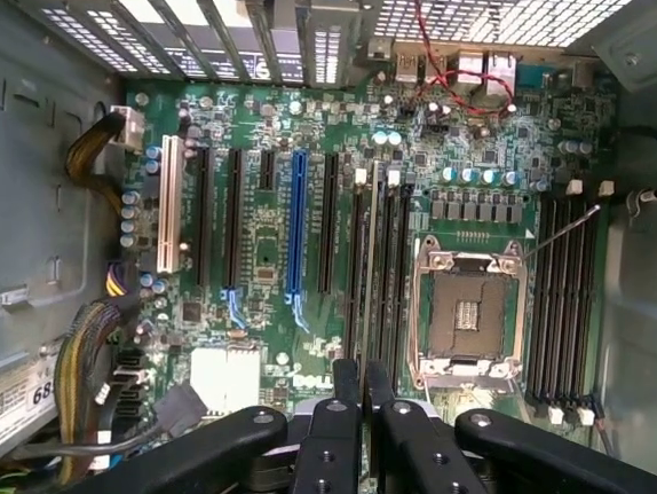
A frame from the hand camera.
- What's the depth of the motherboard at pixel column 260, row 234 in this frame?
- 11.6 inches
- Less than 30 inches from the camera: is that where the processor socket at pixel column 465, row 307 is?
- Yes
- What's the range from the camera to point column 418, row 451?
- 3.5 inches
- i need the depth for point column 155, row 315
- 11.6 inches
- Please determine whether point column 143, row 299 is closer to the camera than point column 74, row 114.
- No
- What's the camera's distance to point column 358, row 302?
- 11.7 inches
